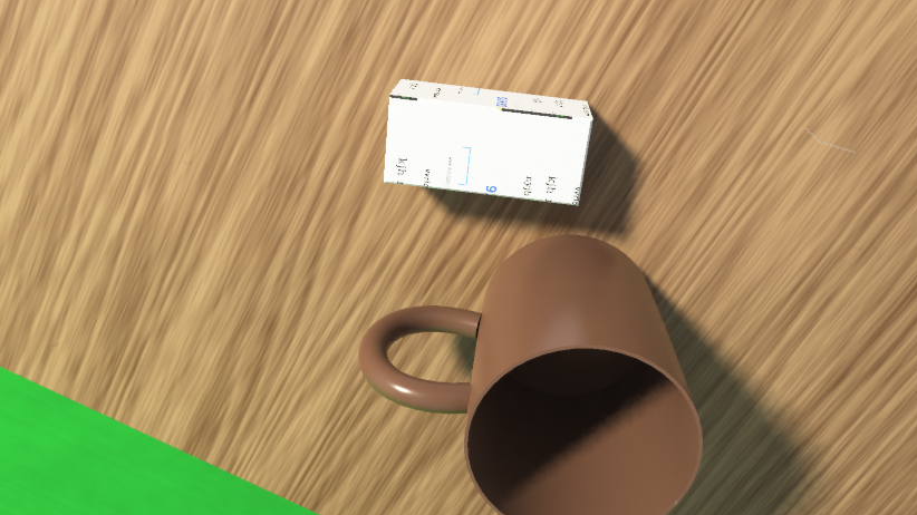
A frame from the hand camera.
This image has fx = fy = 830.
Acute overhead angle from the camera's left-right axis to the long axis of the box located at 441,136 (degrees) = 6
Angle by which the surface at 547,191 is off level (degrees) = 0
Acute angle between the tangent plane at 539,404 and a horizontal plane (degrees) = 88
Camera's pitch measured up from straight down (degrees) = 23
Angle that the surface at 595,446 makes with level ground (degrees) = 89
